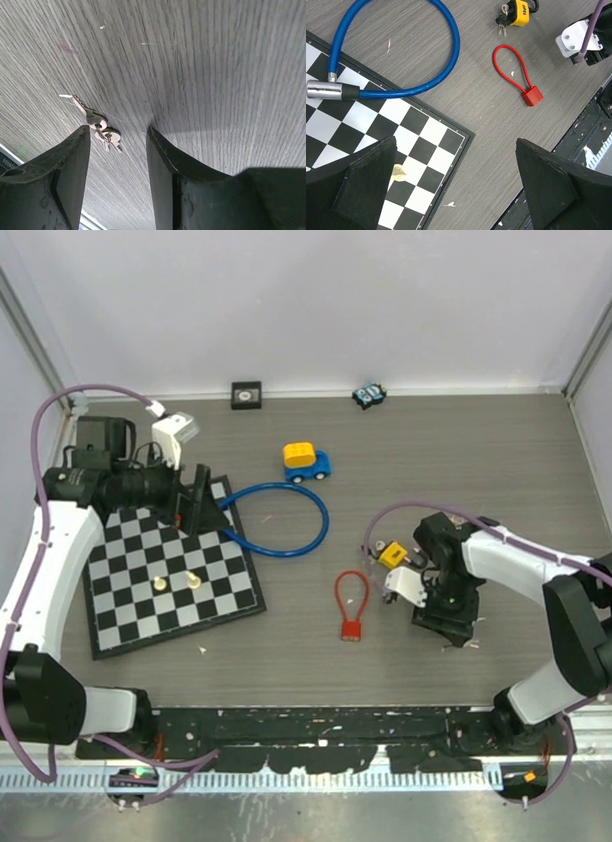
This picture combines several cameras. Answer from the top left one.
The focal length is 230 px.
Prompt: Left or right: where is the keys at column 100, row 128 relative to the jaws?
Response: left

